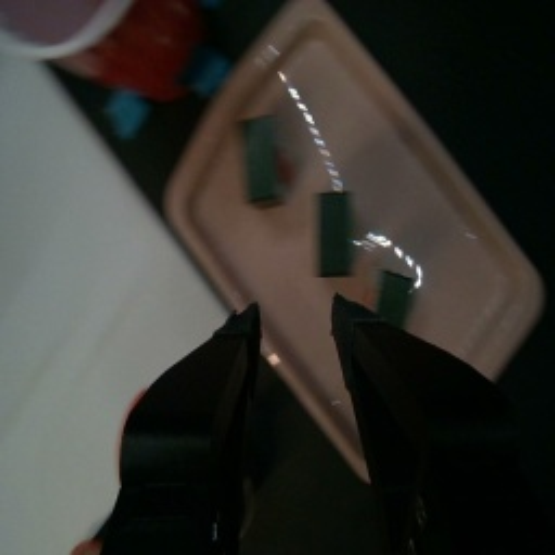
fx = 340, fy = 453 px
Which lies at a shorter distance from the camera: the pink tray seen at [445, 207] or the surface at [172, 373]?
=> the surface at [172, 373]
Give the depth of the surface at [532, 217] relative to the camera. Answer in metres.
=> 0.21 m
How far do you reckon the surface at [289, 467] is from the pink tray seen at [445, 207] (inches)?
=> 7 in
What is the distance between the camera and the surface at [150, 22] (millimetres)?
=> 158 mm
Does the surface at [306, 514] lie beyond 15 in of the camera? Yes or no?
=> no
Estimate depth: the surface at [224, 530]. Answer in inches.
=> 3 in
